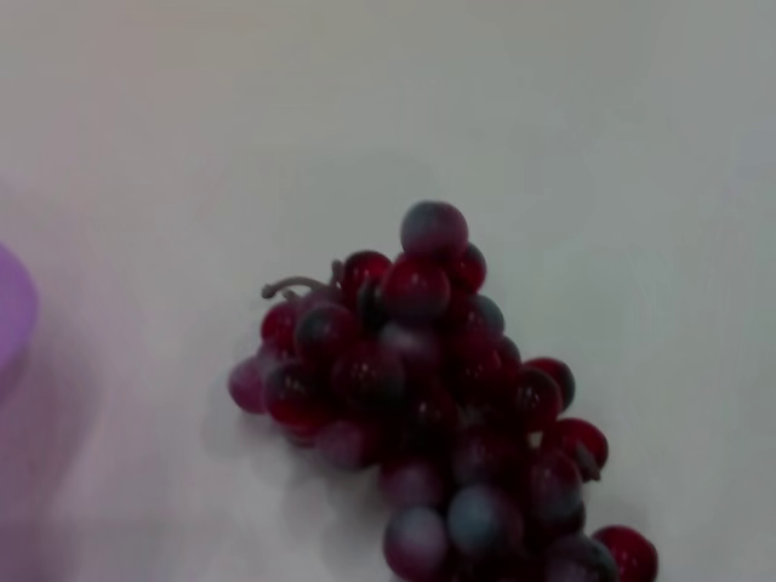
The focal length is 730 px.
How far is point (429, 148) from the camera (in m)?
0.33
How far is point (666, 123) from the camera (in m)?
0.34
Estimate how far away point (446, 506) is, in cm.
19.4
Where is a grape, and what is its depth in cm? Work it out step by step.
Position in the image: (434, 229)
Opposite edges: (401, 230), (467, 230)
Size in pixels = 467 - 401 = 66 px
Actual size ≈ 1.8 cm
Distance from the camera = focal length × actual size / size in pixels = 730 × 1.8 / 66 = 19.9 cm
